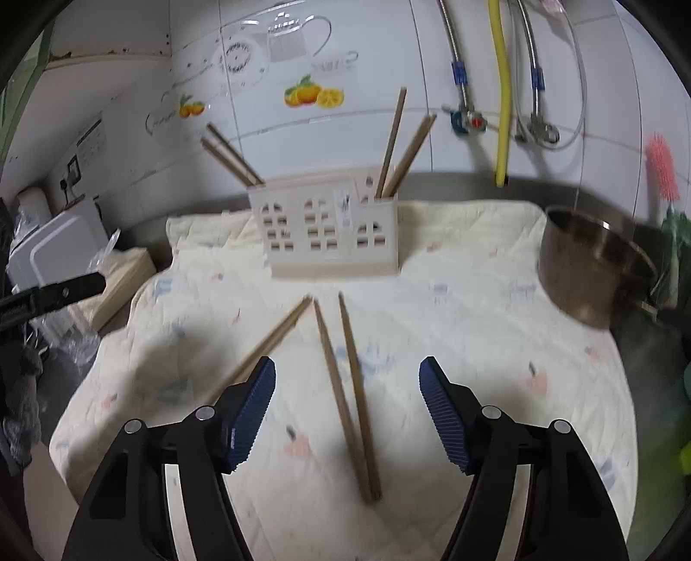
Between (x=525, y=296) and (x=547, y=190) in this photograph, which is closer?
(x=525, y=296)

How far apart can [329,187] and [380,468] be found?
0.286 meters

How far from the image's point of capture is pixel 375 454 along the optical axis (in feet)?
0.556

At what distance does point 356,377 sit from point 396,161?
35.1 centimetres

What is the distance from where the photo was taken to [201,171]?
440 mm

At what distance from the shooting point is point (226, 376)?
0.250 m

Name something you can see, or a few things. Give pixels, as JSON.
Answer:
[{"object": "steel pot", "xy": [592, 263]}]

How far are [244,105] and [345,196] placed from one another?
28.8 cm

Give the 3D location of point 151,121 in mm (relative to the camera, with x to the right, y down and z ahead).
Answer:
(-415, -369, 366)

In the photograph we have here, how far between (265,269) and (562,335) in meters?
0.433

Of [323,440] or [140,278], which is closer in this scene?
[323,440]

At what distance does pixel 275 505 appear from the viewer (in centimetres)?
14.1

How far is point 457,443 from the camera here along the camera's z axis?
0.223 feet

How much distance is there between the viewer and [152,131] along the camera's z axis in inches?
14.99

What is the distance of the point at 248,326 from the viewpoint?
1.028 feet

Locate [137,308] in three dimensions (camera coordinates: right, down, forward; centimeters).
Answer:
(-36.7, 2.7, 36.5)

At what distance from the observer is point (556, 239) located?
225 millimetres

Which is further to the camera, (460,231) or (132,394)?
(460,231)
